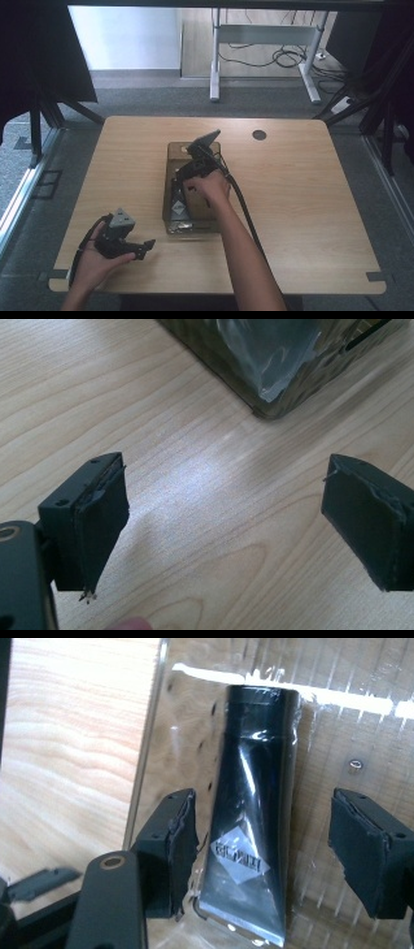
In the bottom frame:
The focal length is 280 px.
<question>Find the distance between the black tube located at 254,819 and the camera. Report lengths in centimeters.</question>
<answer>14.7 cm.</answer>
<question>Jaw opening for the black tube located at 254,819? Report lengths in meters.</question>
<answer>0.040 m.</answer>
